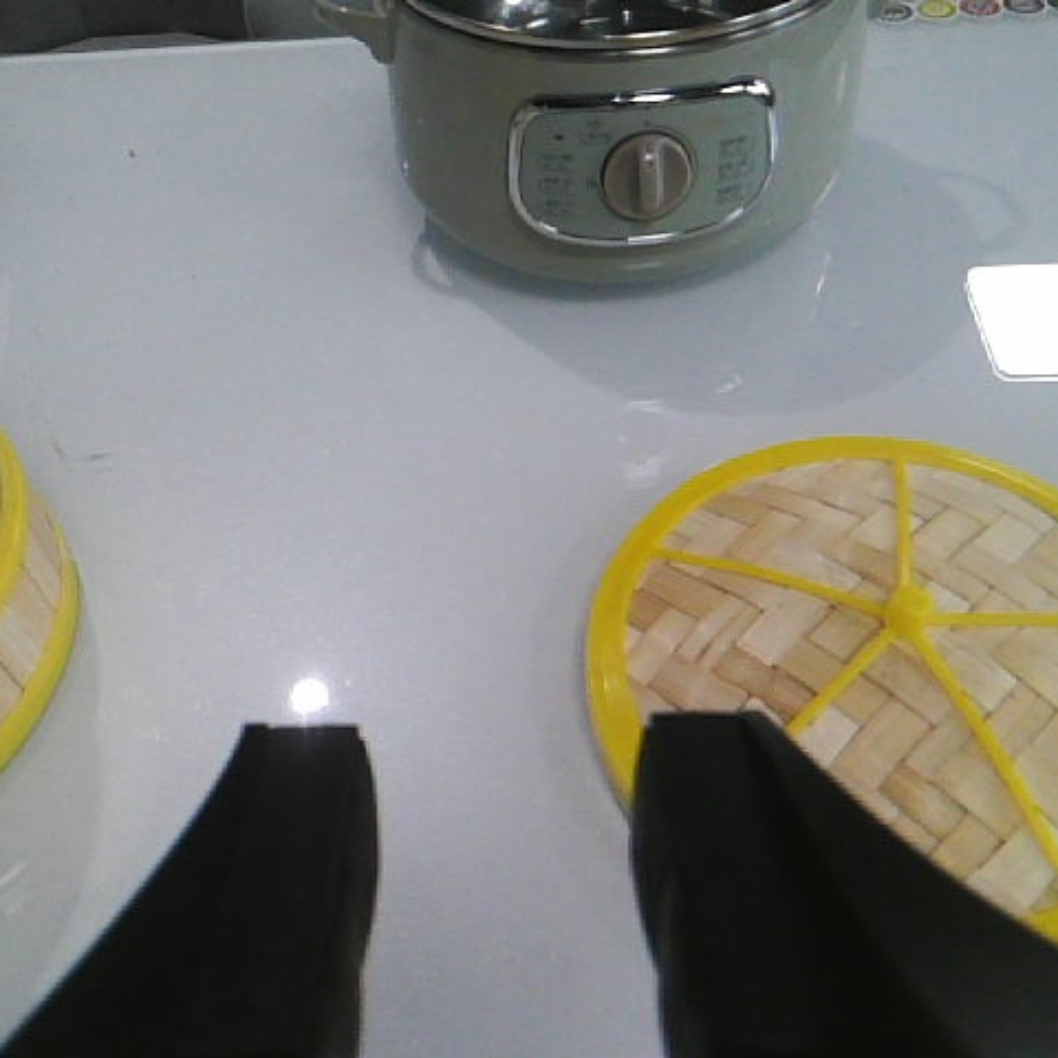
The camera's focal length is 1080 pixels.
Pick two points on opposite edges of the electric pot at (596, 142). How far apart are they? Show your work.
Real span ≈ 22.5 cm
Edges: (397, 141), (847, 141)
Span in pixels = 847 - 397 = 450 px
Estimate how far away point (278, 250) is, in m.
0.618
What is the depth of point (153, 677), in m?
0.440
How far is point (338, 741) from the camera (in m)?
0.101
